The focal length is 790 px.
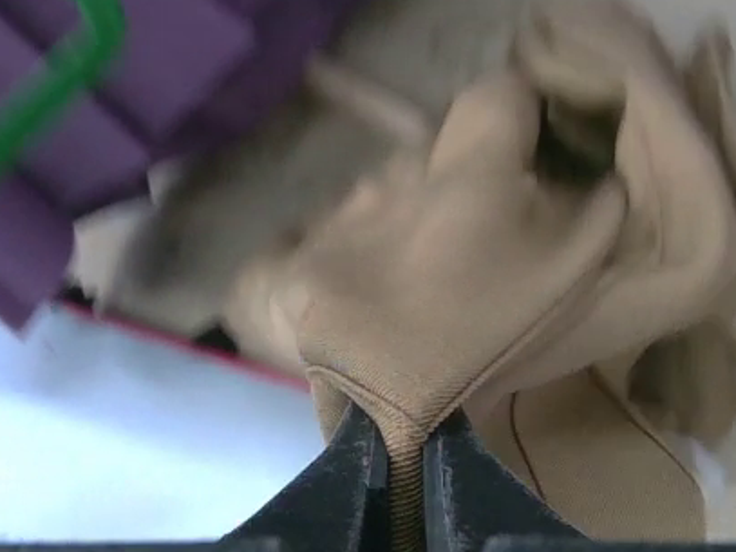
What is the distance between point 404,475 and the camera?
101 mm

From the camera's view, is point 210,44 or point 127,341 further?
point 127,341

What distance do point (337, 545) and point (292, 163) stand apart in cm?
53.2

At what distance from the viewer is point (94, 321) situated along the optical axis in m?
0.579

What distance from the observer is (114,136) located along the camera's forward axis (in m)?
0.452

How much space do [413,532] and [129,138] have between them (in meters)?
0.401

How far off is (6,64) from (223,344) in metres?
0.209

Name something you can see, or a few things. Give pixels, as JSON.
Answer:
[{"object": "tan skirt", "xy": [501, 270]}]

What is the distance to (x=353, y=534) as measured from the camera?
7.9cm

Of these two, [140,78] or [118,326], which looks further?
[118,326]

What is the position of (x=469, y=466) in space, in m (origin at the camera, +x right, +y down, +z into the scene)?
(0.013, 0.024, 0.099)

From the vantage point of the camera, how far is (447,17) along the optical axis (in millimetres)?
584

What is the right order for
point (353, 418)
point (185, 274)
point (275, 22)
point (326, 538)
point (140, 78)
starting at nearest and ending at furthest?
point (326, 538), point (353, 418), point (140, 78), point (275, 22), point (185, 274)

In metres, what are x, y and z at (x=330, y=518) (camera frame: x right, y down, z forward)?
(-0.004, 0.026, 0.083)

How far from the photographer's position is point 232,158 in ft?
2.065

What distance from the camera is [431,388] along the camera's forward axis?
11.3 centimetres

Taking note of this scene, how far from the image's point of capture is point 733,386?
0.365m

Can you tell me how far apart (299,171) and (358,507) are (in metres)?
0.510
